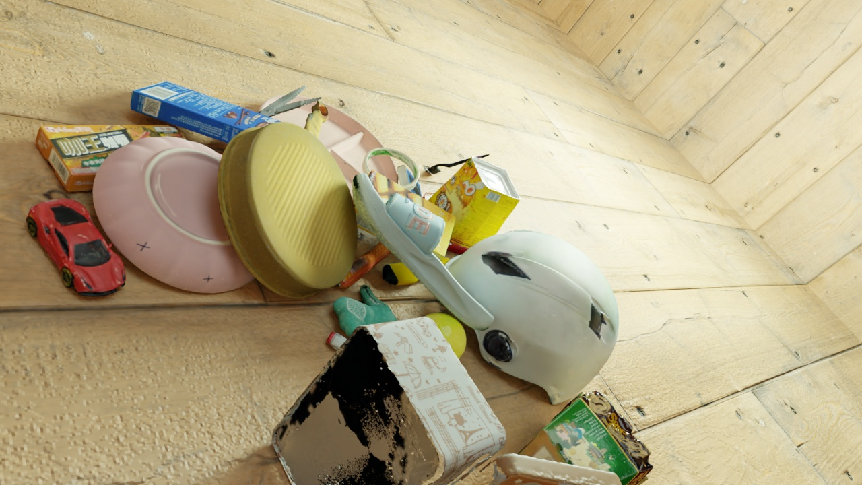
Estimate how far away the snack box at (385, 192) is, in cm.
84.4
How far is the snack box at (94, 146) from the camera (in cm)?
67.1
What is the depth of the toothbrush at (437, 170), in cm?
101.1
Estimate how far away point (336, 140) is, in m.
0.904
